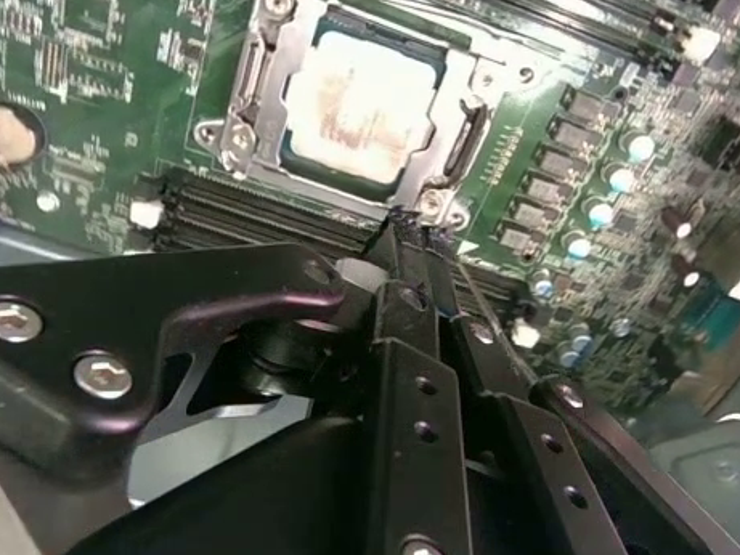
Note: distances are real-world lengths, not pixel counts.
Distance between the point at (296, 262) and the point at (5, 493) please
5.7cm
Depth reading at the point at (5, 493)?
6.3cm
Which of the point at (106, 129) and the point at (296, 262) is the camera farther from?
the point at (106, 129)
Tell me the distance between the camera and the point at (435, 114).
20.8cm
What's the z-distance of the point at (34, 252) from the camera?
24.1cm
Need depth of the point at (249, 69) from the camera.
20.3cm
Less than 38cm from the camera: is that where the point at (642, 318) is?
yes
